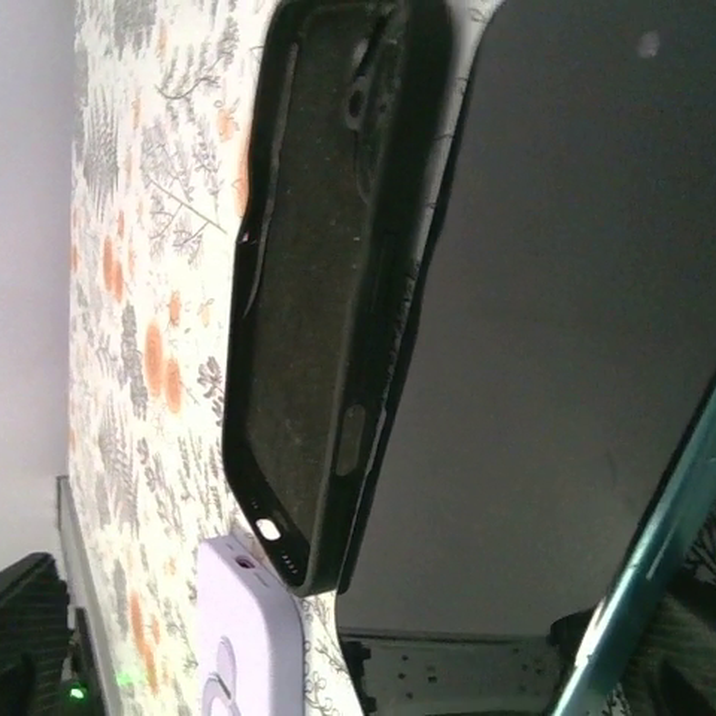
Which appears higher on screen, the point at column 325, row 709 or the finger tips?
the finger tips

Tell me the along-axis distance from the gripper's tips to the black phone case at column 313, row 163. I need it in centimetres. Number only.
10.5

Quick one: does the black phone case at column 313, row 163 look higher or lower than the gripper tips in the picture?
higher

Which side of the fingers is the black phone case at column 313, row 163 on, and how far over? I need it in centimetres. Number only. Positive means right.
-1.0

